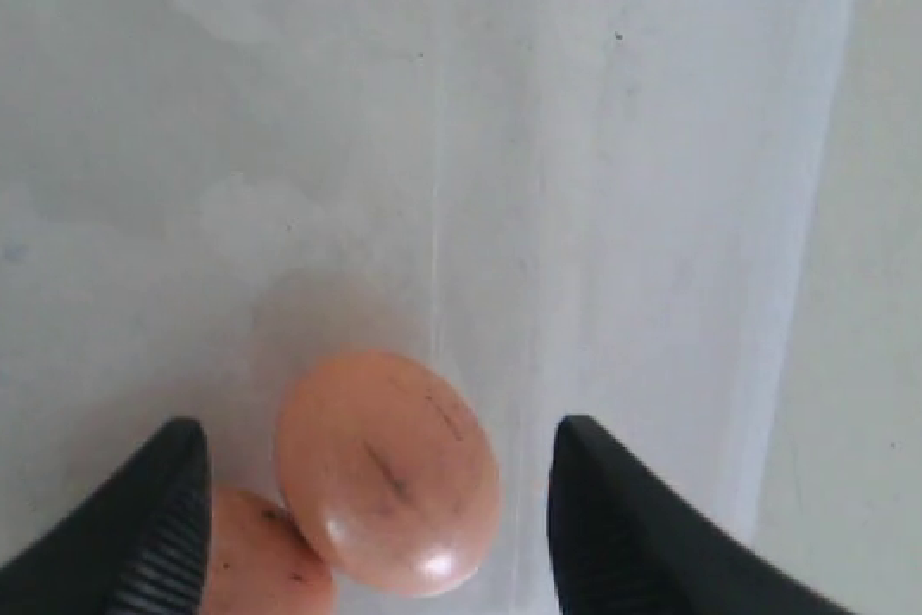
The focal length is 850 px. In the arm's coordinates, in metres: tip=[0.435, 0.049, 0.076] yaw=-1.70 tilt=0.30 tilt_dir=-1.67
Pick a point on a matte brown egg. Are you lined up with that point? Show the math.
Matte brown egg: at (387, 472)
Where the gripper would land: (281, 276)
Offset right in the image ≈ 0.012 m
Offset up in the image ≈ -0.025 m
Image right, in the arm's axes = (cos(yaw), sin(yaw)) = (cos(-1.70), sin(-1.70)) = (-0.129, -0.992)
Image up, in the arm's axes = (-sin(yaw), cos(yaw)) = (0.992, -0.129)
Move = offset right * image right + offset up * image up = 0.012 * (-0.129, -0.992) + (-0.025) * (0.992, -0.129) = (-0.026, -0.009) m
Target = tip + move = (0.435, 0.049) + (-0.026, -0.009) = (0.409, 0.040) m
Length of the move = sqrt((-0.026)^2 + (-0.009)^2) = 0.028 m
Lined up (within 0.02 m)? 0.028 >= 0.02, so no
